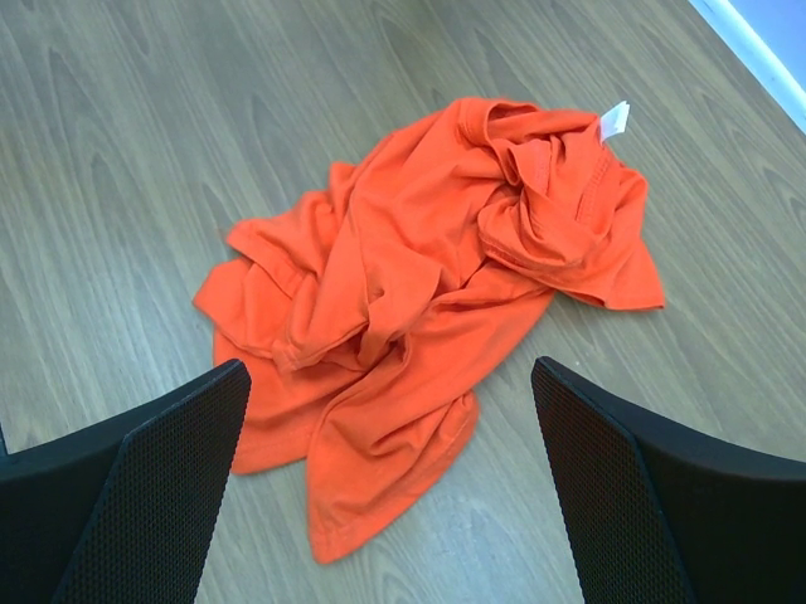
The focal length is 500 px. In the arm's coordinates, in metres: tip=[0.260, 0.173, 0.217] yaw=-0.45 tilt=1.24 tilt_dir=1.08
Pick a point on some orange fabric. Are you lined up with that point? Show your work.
Orange fabric: at (368, 305)
Going straight down, the gripper lands at: (367, 436)
Gap right in the picture ≈ -0.003 m
Gap up in the picture ≈ 0.074 m
Picture right, in the arm's axes = (cos(yaw), sin(yaw)) = (cos(-0.45), sin(-0.45)) = (0.900, -0.435)
Picture up, in the arm's axes = (-sin(yaw), cos(yaw)) = (0.435, 0.900)
Move = gap right × picture right + gap up × picture up = -0.003 × (0.900, -0.435) + 0.074 × (0.435, 0.900) = (0.029, 0.068) m
Target = tip + move = (0.260, 0.173) + (0.029, 0.068) = (0.289, 0.241) m
Length of the move = √(0.029² + 0.068²) = 0.074 m
Lined up (within 0.02 m)? 0.074 ≥ 0.02, so no
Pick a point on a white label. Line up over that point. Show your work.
White label: at (613, 120)
Going straight down, the gripper lands at: (367, 436)
Gap right in the picture ≈ 0.171 m
Gap up in the picture ≈ 0.217 m
Picture right, in the arm's axes = (cos(yaw), sin(yaw)) = (cos(-0.45), sin(-0.45)) = (0.900, -0.435)
Picture up, in the arm's axes = (-sin(yaw), cos(yaw)) = (0.435, 0.900)
Move = gap right × picture right + gap up × picture up = 0.171 × (0.900, -0.435) + 0.217 × (0.435, 0.900) = (0.248, 0.121) m
Target = tip + move = (0.260, 0.173) + (0.248, 0.121) = (0.508, 0.294) m
Length of the move = √(0.248² + 0.121²) = 0.276 m
Lined up before moving (within 0.02 m)? 0.276 ≥ 0.02, so no
